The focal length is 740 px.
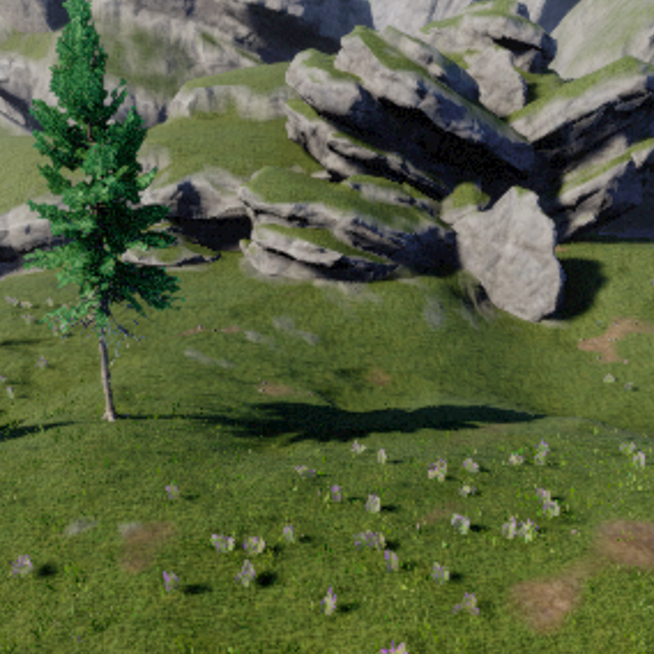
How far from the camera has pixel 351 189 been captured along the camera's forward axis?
54334mm

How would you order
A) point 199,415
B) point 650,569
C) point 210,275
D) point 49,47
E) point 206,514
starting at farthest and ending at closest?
1. point 49,47
2. point 210,275
3. point 199,415
4. point 206,514
5. point 650,569

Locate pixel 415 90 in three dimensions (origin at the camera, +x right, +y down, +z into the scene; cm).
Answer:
(620, -1597, 5380)

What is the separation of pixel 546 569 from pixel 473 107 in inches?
1742

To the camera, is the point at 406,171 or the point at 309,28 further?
the point at 309,28

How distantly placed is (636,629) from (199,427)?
18922 mm

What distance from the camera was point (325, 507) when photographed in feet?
76.0

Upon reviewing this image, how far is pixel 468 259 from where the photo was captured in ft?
184

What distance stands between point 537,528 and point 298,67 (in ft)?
143

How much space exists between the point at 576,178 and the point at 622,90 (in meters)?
6.78

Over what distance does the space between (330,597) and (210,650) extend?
3137 mm

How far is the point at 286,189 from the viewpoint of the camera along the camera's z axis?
52097 mm

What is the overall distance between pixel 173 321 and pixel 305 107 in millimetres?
22783

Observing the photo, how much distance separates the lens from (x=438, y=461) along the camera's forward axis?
26310 millimetres

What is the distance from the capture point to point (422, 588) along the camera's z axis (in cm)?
1842

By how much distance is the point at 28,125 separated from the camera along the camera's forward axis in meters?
80.9

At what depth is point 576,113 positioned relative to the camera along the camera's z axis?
58431 mm

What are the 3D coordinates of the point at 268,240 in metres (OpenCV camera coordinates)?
(-3.93, -5.53, 51.15)

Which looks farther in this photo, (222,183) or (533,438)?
(222,183)

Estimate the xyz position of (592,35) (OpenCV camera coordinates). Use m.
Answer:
(28.12, -30.04, 82.27)

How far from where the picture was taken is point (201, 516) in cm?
2209

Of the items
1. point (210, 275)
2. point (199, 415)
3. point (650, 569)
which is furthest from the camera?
point (210, 275)

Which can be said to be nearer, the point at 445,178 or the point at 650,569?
the point at 650,569
